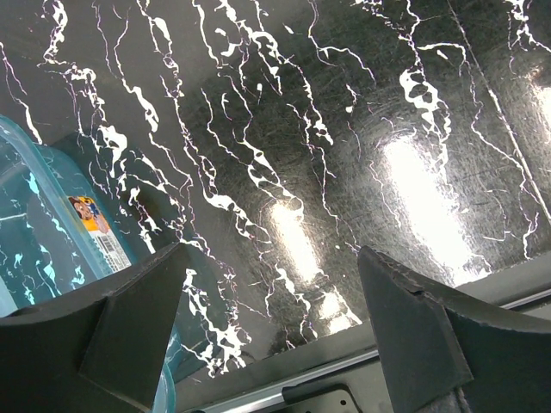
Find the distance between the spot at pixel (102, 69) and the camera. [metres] 0.364 m
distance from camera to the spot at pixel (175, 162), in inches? 14.2 in
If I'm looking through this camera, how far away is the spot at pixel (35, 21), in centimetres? 37.4 cm
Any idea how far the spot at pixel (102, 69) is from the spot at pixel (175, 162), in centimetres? 13.2 cm
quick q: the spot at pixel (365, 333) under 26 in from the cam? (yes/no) yes
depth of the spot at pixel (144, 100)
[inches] 14.1 in
